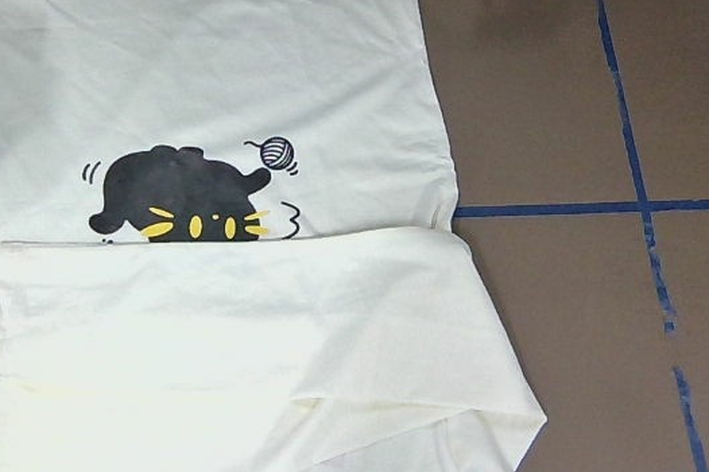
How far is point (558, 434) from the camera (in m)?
0.773
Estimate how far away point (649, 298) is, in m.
0.821
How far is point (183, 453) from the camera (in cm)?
75.0
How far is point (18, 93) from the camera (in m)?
0.877
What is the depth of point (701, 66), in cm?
92.4
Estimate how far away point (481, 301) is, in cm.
78.5
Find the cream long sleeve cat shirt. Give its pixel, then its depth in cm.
(217, 304), 79.8 cm
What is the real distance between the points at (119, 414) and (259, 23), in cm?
38.5
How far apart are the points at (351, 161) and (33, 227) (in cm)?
29.1
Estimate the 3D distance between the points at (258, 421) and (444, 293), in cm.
18.7
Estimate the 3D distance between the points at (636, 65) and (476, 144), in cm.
18.8
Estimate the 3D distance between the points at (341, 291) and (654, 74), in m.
0.390
